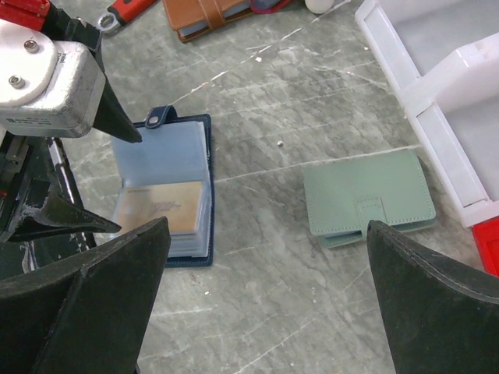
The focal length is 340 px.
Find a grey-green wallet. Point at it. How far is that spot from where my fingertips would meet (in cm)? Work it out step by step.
Where the fingertips would meet: at (265, 227), depth ≈ 14.9 cm
Grey-green wallet: at (366, 188), depth ≈ 29.9 cm
Ahead = object depth - fingertip depth = 29.9 - 14.9 = 15.0 cm
Right of the fingertips ≈ 8.3 cm
Down from the fingertips ≈ -1.6 cm
Distance = √(ahead² + right² + down²) = √(15.0² + 8.3² + (-1.6)²) = 17.2 cm
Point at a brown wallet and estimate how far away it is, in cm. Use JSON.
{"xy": [196, 15], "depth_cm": 39.7}
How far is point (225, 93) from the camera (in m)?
0.39
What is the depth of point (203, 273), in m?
0.33
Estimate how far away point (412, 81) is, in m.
0.31
